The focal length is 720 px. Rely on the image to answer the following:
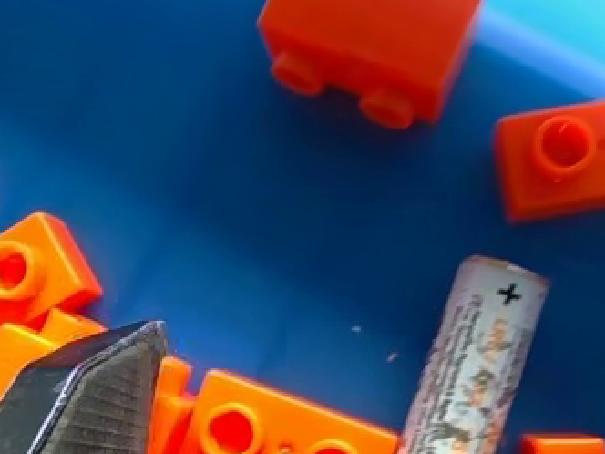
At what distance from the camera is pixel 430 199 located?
125mm

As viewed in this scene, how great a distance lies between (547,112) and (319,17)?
3.9cm

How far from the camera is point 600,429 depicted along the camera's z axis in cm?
11.3

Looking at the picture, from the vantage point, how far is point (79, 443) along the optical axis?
0.07m

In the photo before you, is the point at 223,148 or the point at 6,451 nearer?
the point at 6,451

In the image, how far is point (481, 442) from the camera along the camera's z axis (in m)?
0.11

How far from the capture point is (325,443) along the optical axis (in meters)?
0.11

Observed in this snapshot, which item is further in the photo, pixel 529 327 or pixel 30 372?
pixel 529 327

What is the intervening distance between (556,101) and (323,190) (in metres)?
0.04

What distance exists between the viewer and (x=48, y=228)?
0.13 meters

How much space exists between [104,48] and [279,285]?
56 millimetres

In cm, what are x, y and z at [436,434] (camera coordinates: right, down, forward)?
(2.0, 3.2, 10.7)

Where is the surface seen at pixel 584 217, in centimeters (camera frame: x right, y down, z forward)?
(4.8, -0.2, 12.0)

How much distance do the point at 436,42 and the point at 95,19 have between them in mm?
65

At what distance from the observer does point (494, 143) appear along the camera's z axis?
0.408 feet

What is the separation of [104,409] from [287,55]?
0.224 ft

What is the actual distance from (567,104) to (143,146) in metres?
0.08

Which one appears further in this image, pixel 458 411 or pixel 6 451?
pixel 458 411

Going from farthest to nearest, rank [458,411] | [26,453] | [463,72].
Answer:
1. [463,72]
2. [458,411]
3. [26,453]

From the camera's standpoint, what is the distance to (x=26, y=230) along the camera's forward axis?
0.13m

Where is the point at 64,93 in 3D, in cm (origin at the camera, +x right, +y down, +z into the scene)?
(-4.4, -2.5, 13.8)

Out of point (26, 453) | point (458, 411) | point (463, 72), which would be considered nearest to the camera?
point (26, 453)

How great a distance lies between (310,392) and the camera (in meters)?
0.12
